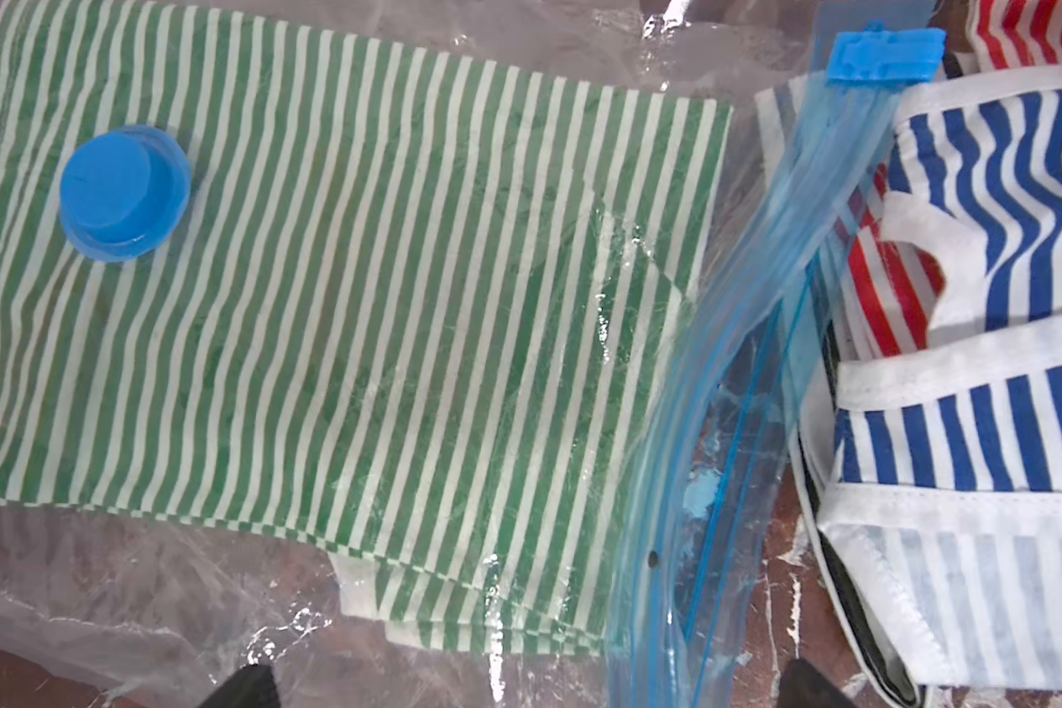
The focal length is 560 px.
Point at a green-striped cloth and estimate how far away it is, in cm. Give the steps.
Pixel: (370, 371)
Edges: (247, 530), (376, 39)
Apparent size = √((376 - 247)² + (530 - 39)²) = 508 px
Real size ≈ 19.0 cm
Distance = focal length × real size / apparent size = 560 × 19.0 / 508 = 20.9 cm
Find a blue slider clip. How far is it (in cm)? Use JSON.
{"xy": [874, 56], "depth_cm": 18.0}
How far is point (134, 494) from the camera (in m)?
0.214
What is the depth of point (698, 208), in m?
0.214
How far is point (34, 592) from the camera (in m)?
0.215
